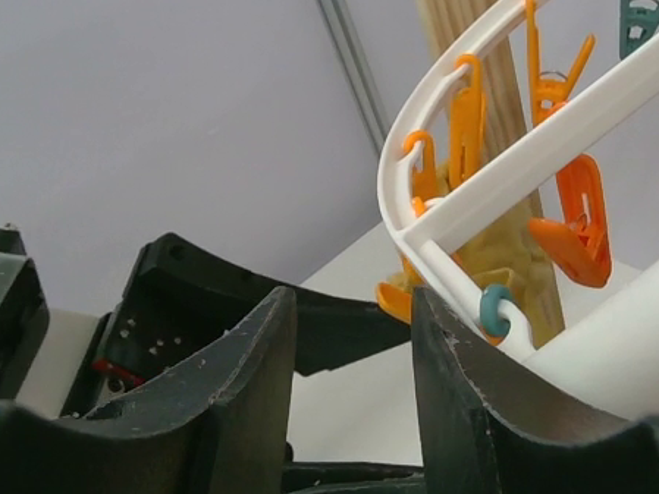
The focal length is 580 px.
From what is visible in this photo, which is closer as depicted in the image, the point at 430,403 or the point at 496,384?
the point at 496,384

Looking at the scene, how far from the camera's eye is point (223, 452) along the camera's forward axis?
0.236ft

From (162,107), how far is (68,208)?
0.560ft

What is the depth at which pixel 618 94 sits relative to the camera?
6.26 inches

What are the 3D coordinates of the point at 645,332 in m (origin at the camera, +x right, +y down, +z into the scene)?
(0.067, 0.018, 0.120)

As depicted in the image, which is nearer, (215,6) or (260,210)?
(215,6)

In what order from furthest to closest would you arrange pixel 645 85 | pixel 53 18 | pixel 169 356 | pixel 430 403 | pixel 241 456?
pixel 53 18 > pixel 169 356 > pixel 645 85 > pixel 430 403 > pixel 241 456

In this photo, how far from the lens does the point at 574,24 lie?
529 mm

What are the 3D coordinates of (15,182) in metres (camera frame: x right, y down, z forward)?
(-0.366, -0.076, 0.694)

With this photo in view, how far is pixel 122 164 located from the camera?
0.748m

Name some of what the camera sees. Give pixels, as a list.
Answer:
- ring (492,311)

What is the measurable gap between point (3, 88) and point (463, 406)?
0.719 metres

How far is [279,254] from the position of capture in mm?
917

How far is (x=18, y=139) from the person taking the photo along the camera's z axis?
26.75 inches

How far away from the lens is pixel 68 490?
0.042 metres

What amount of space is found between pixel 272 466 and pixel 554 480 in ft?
0.235

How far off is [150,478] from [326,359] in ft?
0.721

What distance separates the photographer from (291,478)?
19.4 cm
